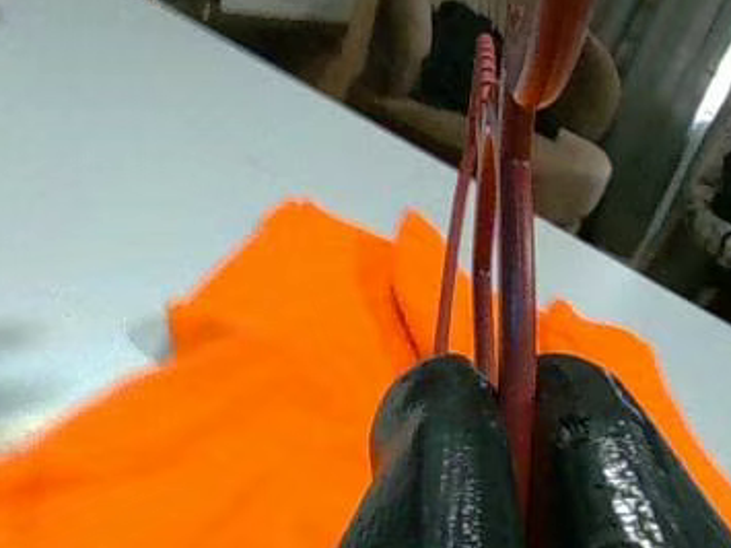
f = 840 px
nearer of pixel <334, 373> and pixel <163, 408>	pixel <163, 408>
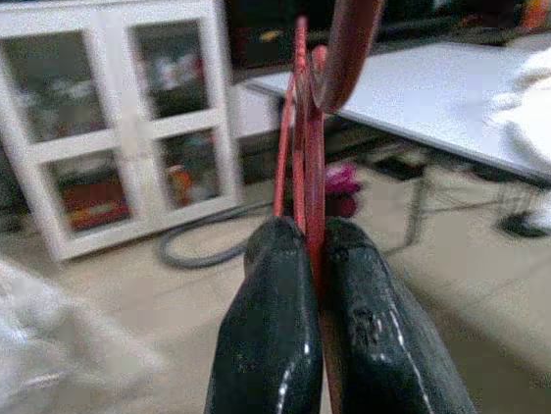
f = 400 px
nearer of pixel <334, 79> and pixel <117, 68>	pixel <334, 79>
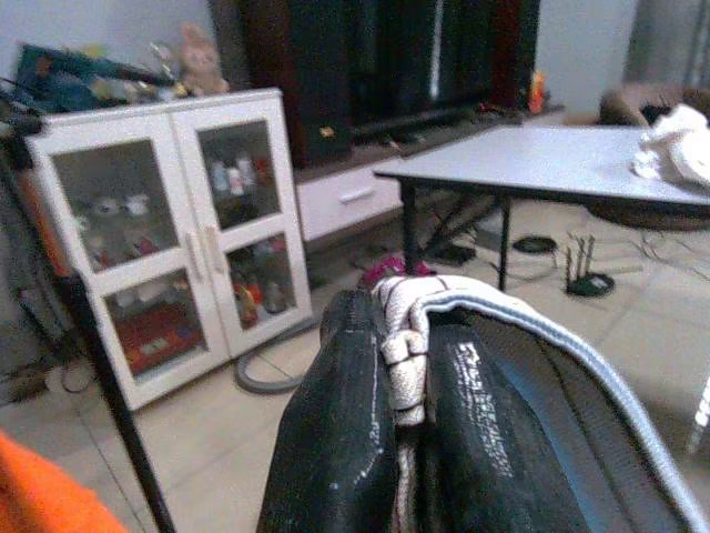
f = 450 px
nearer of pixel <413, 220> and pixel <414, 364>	pixel <414, 364>
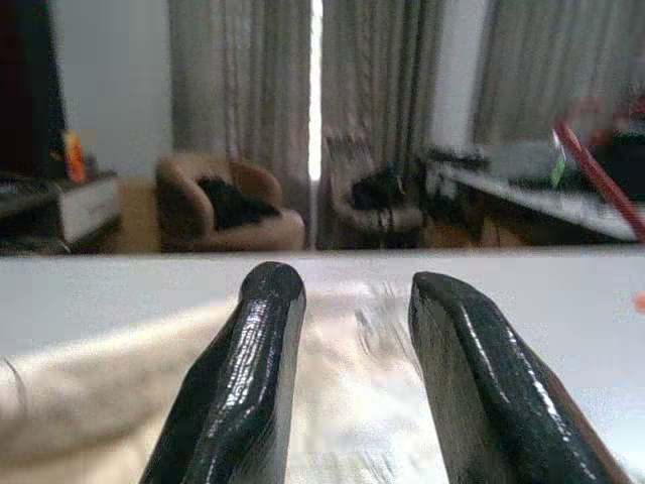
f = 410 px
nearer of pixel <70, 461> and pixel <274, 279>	pixel <274, 279>
